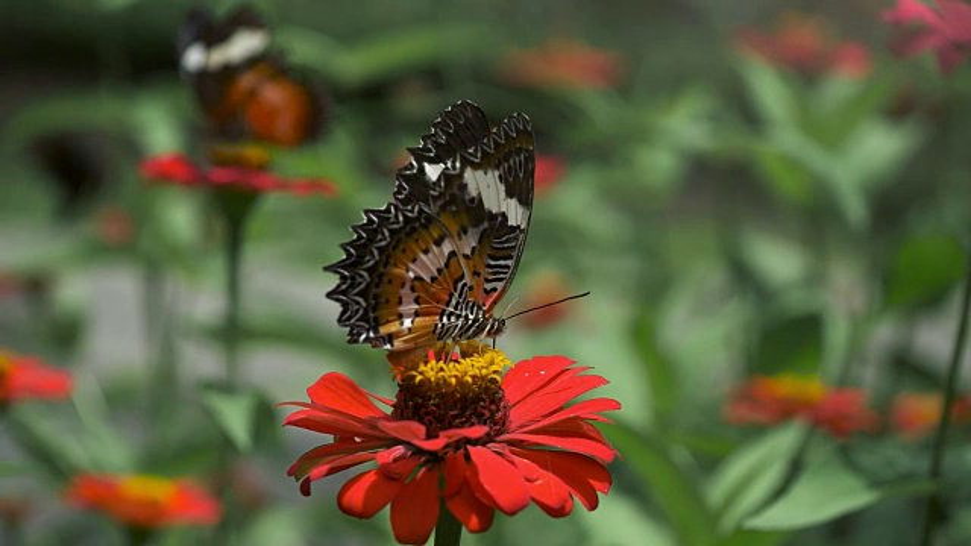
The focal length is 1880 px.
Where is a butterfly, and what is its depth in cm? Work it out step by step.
Location: (440, 238)
Opposite edges: (377, 345), (516, 114)
Apparent span = sqrt((516 - 377)**2 + (345 - 114)**2) = 270 px
Physical span ~ 5.2 cm
Depth = focal length * physical span / apparent span = 1880 * 5.2 / 270 = 36.2 cm
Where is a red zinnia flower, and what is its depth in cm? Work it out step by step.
Location: (228, 176)
Opposite edges: (140, 166), (336, 190)
Apparent span = sqrt((336 - 140)**2 + (190 - 166)**2) = 197 px
Physical span ~ 4.9 cm
Depth = focal length * physical span / apparent span = 1880 * 4.9 / 197 = 46.8 cm
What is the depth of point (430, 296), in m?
0.36
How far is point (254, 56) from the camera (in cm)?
50.4
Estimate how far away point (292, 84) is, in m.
0.52
